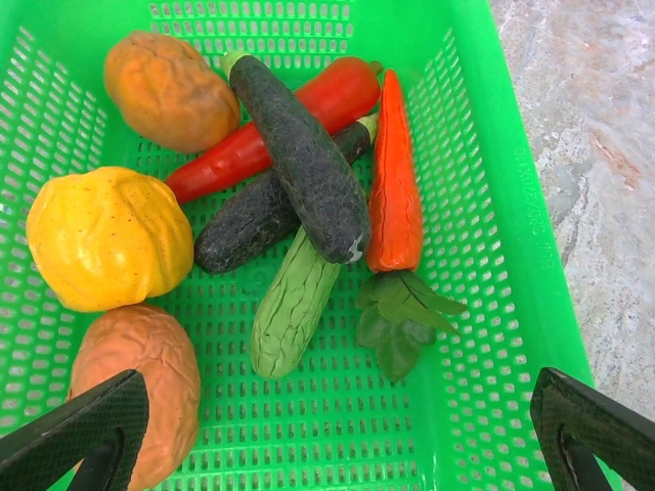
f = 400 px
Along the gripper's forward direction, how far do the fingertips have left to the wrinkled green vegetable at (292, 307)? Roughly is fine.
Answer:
Approx. 4 inches.
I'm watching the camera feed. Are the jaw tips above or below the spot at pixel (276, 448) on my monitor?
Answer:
In the image, the jaw tips are above the spot at pixel (276, 448).
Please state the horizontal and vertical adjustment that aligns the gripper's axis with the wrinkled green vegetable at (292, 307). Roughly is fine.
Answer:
In gripper coordinates, pointing the fingers straight at the wrinkled green vegetable at (292, 307) calls for a shift of 1 inch left and 2 inches down.
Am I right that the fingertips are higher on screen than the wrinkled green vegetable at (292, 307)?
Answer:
No.
